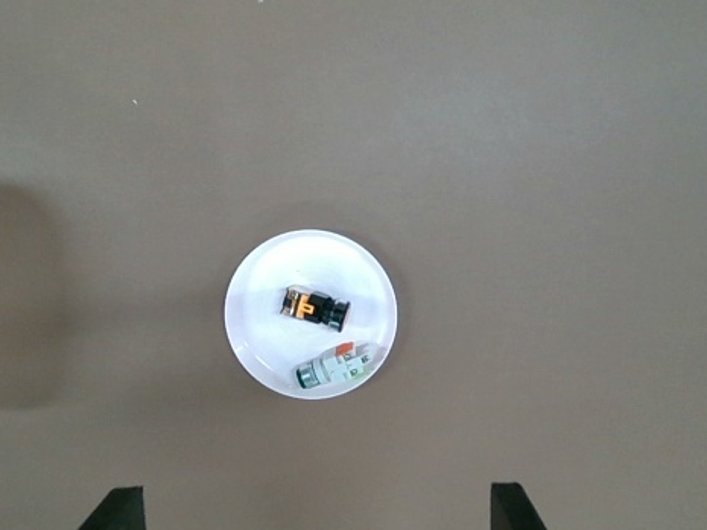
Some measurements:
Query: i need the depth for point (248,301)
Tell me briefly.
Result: Roughly 639mm from the viewpoint.
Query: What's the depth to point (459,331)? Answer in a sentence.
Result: I'd estimate 645mm.
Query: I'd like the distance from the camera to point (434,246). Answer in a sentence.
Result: Point (434,246) sits about 634mm away.
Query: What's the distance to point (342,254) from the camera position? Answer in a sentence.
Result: I'd say 632mm.
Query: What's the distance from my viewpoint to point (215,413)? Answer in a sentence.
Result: Its depth is about 662mm.
